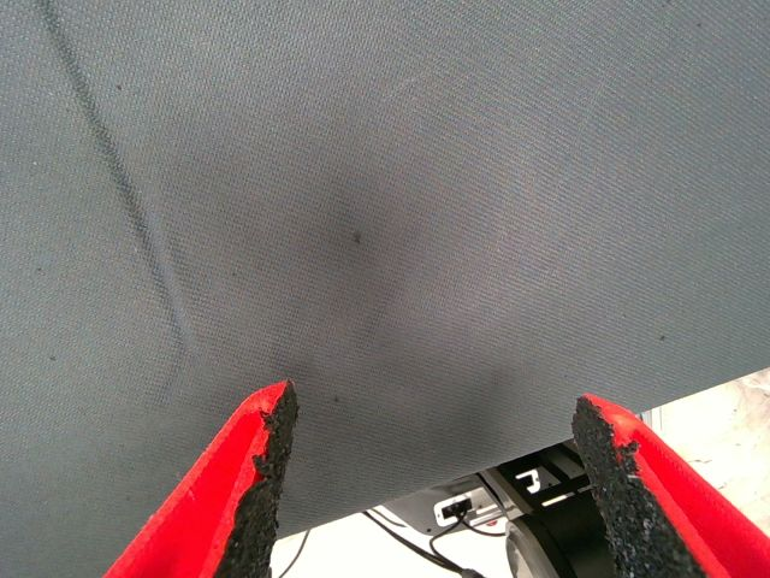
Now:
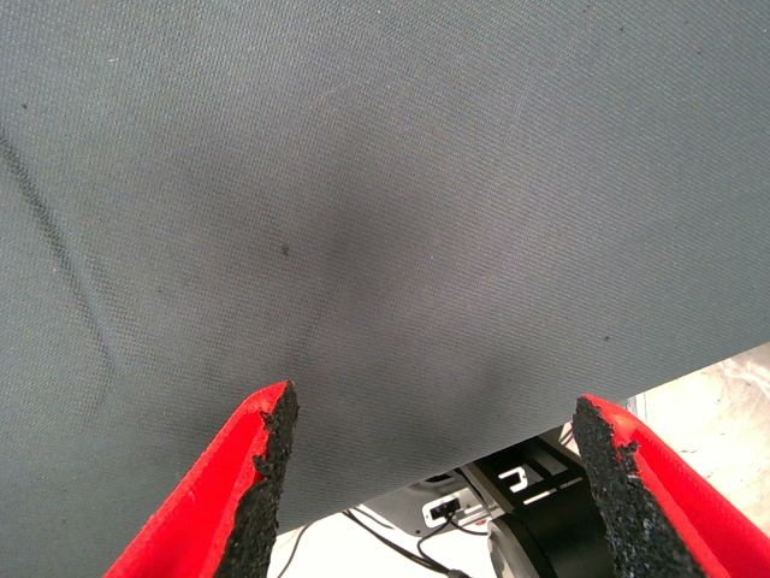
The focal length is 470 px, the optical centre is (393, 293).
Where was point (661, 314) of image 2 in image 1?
[717, 316]
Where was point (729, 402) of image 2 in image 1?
[746, 413]
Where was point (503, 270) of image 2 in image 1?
[566, 265]
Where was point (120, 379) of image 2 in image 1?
[190, 360]
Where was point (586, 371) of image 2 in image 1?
[640, 370]
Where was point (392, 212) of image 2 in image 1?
[463, 203]
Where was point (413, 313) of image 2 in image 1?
[476, 305]
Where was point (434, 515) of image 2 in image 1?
[446, 515]
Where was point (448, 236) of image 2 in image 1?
[514, 229]
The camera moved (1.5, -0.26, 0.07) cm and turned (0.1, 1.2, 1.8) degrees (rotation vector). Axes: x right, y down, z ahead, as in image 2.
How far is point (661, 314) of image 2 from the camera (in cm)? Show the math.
In image 1: (717, 316)
Lens distortion: small
With the camera's turn undone = (717, 316) rotated by (-0.1, -1.2, -1.8) degrees = (703, 307)
Parallax in x = 703 - 661 = 42 px
Pixels from centre = 703 - 393 = 310 px
Depth = (focal length * move right - pixels from centre * move ahead) / parallax = (470 * 1.5 - 310 * 0.07) / 42 = (705 - 21.7) / 42 = 683.3 / 42 = 16.3 cm
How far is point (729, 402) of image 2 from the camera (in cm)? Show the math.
In image 1: (746, 413)
Lens distortion: small
With the camera's turn undone = (746, 413) rotated by (-0.1, -1.2, -1.8) degrees = (735, 401)
Parallax in x = 735 - 729 = 6 px, too small to triangulate
Depth ~ 137.8 cm
